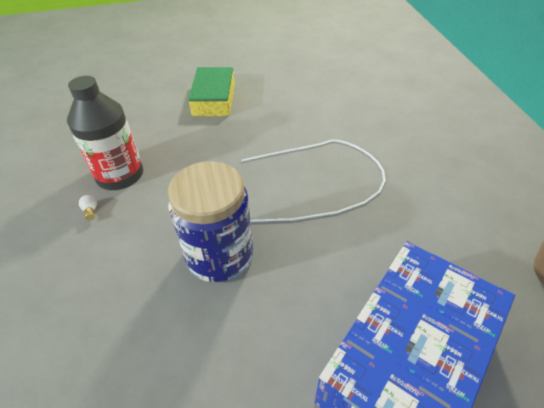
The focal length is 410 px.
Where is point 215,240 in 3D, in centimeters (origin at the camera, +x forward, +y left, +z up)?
(38.0, 5.3, -3.4)

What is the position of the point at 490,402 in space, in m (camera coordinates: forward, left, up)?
(0.355, -0.190, -0.173)

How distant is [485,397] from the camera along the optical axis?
35.8 cm

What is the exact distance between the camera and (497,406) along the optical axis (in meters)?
0.352

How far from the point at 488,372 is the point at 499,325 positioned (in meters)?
0.068

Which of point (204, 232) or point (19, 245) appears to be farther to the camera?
point (19, 245)

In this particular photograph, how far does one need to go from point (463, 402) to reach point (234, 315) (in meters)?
0.216

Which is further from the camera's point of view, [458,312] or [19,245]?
[19,245]

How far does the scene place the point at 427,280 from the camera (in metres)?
0.363

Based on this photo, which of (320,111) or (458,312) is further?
(320,111)

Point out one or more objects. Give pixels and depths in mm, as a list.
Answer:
- bottle (103,136): 475 mm
- jar (212,220): 364 mm
- bulb (88,206): 497 mm
- sponge (212,92): 628 mm

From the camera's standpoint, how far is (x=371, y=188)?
0.530 meters

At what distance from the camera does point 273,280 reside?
44.1 centimetres

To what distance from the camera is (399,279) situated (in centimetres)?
36.4

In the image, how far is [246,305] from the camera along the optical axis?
0.422 m

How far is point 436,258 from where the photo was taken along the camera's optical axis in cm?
37.8

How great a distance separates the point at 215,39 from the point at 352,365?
696mm

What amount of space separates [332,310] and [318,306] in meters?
0.015
